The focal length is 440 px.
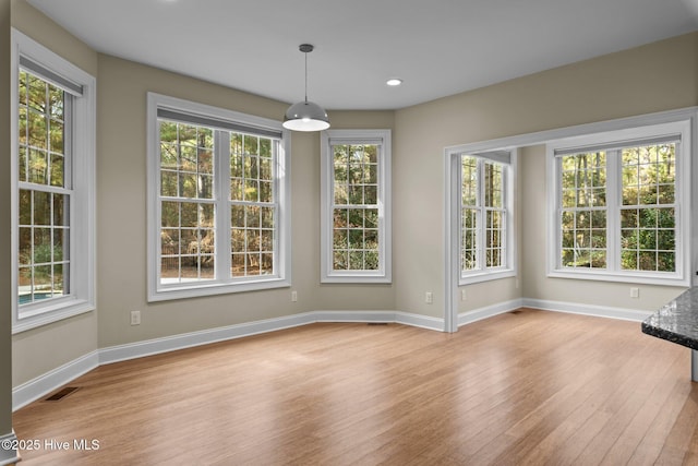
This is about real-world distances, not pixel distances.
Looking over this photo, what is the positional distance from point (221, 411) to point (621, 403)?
2759mm

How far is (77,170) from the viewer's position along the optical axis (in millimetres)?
3822

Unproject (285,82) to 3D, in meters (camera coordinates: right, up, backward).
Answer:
(-0.68, 1.60, -4.73)

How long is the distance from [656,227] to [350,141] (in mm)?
4271

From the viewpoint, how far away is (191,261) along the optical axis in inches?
188

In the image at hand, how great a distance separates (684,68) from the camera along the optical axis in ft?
11.9

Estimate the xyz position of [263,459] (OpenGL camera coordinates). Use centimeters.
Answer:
(-45, -121, -236)

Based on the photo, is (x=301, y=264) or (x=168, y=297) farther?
(x=301, y=264)

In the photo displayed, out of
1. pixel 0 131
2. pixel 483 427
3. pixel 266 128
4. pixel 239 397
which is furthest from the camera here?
pixel 266 128

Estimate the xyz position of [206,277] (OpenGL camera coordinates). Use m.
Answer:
(-1.57, -0.49, -4.90)

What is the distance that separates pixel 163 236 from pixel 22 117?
5.32 feet

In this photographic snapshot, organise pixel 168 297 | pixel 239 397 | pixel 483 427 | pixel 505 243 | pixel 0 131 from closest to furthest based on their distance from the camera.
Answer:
pixel 0 131, pixel 483 427, pixel 239 397, pixel 168 297, pixel 505 243

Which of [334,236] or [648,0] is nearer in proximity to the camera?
[648,0]

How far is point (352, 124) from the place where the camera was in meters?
5.80

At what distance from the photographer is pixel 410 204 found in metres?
5.70

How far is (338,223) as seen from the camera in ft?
19.5

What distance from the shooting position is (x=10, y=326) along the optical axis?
2389 mm

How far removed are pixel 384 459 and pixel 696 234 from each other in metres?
3.06

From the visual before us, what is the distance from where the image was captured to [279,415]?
2938 millimetres

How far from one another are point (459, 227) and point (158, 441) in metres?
3.96

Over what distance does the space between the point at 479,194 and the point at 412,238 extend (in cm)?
148

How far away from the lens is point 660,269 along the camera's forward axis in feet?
19.5

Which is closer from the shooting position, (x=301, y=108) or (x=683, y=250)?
(x=301, y=108)
